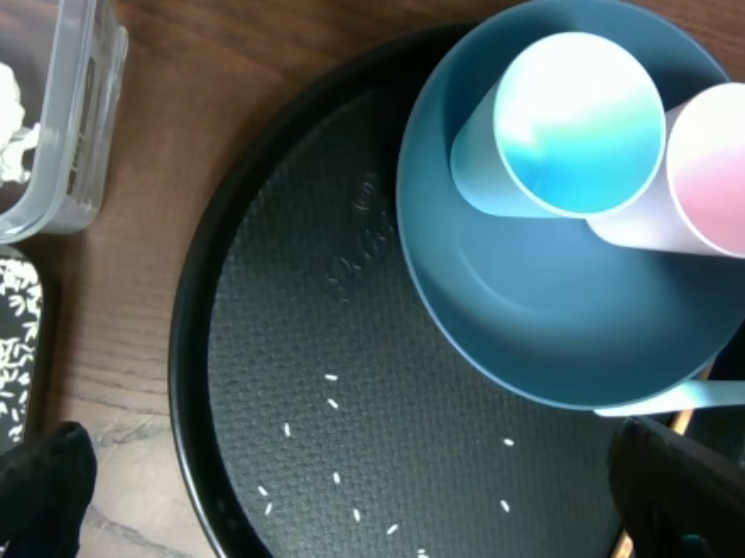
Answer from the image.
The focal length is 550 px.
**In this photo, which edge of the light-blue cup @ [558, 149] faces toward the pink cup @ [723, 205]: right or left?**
right

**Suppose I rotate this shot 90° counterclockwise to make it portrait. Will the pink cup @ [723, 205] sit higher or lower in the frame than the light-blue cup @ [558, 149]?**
higher

